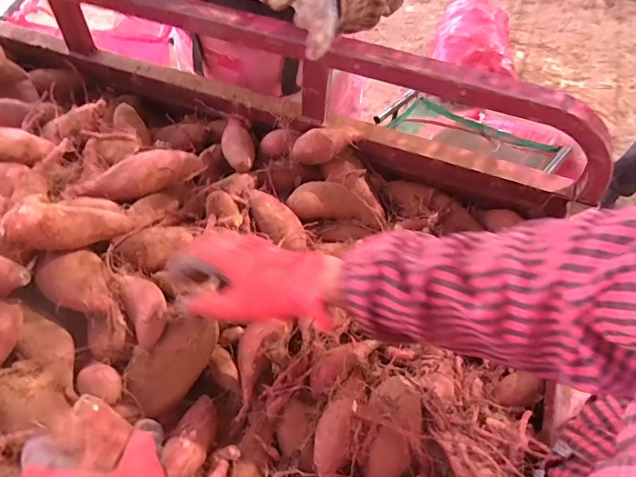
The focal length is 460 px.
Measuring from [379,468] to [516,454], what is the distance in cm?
14.7

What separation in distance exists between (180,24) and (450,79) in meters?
0.407

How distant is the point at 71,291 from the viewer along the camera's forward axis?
49.7cm

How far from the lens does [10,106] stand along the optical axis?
25.10 inches

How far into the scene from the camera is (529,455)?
1.567 ft

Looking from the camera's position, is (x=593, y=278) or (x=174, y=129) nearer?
(x=593, y=278)

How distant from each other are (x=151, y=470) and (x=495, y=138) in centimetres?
99.4

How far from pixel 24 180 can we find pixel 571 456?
0.676 meters

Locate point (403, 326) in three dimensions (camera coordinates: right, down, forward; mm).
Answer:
(75, 77, 401)

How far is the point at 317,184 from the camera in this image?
0.705m

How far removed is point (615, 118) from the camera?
2324 mm

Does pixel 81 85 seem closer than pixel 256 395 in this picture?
No

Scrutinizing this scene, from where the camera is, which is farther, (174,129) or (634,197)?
(634,197)

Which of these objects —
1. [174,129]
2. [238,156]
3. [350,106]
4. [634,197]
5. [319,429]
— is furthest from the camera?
[634,197]

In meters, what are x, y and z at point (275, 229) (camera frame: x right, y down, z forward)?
(-0.061, -0.014, 0.659)

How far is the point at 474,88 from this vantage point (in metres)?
0.601

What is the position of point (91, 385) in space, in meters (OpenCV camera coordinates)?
(-0.235, 0.152, 0.473)

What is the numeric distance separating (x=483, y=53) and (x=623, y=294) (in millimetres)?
2088

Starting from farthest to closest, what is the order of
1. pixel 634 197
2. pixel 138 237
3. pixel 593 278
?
pixel 634 197
pixel 138 237
pixel 593 278

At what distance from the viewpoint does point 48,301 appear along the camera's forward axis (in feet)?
1.687

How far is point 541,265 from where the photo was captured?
372 mm

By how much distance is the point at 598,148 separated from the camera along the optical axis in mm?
606

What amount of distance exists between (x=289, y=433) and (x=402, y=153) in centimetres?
45.6
